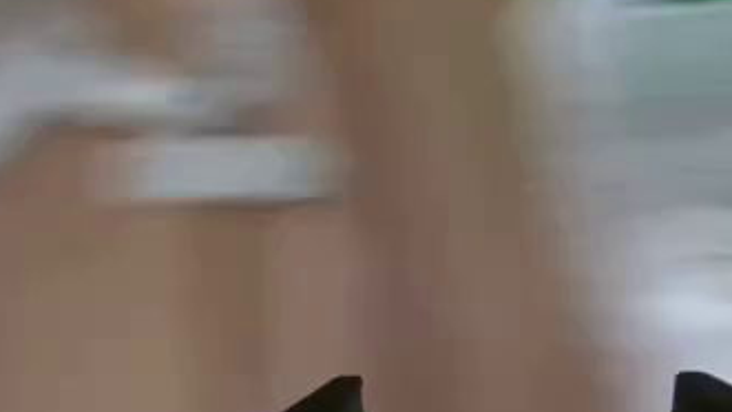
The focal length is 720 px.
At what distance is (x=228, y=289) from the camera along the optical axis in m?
0.28

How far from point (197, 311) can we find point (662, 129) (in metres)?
0.20

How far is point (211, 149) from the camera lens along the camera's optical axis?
0.32m

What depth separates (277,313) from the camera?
0.28 m

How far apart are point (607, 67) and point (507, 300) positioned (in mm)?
93

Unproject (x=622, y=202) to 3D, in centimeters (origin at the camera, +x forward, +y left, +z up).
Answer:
(28.0, -10.4, 0.2)

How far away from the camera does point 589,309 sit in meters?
0.26

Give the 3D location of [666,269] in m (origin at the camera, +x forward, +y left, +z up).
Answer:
(0.261, -0.116, -0.024)

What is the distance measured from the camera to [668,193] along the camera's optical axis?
0.28m

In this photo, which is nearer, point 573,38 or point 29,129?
point 573,38

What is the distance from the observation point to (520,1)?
0.36 m

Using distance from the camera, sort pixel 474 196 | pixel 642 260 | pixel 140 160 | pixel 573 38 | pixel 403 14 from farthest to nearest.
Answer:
pixel 403 14 > pixel 140 160 > pixel 474 196 > pixel 642 260 > pixel 573 38

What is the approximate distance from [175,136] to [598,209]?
0.604 feet

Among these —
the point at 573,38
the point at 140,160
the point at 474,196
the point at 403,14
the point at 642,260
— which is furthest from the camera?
the point at 403,14

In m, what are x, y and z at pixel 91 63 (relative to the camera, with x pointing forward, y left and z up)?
(0.356, 0.124, 0.064)

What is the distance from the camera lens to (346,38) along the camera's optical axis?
13.95 inches

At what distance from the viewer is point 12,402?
0.876 ft

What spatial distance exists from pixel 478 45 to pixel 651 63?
0.336ft

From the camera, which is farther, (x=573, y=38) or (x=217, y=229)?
(x=217, y=229)

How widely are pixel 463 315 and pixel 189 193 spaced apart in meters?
0.13

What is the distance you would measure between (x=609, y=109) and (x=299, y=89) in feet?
0.46

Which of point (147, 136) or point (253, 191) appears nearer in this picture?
point (253, 191)

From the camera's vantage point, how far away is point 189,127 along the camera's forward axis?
33.1cm
